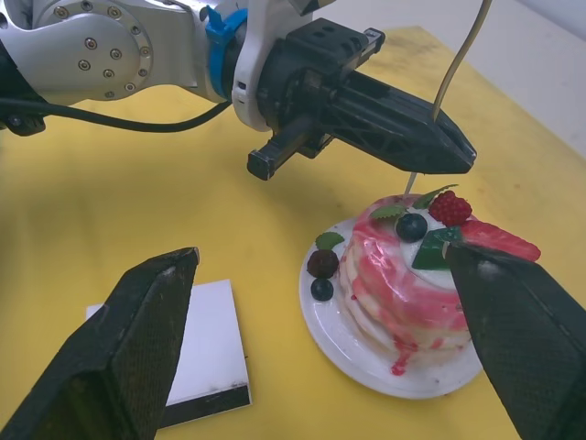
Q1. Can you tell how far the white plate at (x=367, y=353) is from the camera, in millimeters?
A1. Approximately 205 millimeters.

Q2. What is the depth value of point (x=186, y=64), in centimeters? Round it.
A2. The depth is 20 centimeters.

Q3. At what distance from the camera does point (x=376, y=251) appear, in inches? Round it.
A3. 7 inches, roughly.

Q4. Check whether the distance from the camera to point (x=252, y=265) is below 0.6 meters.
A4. yes

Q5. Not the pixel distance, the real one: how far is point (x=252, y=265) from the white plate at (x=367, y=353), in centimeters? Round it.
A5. Around 9 centimeters.

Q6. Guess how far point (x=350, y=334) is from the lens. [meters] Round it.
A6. It's 0.21 meters away.

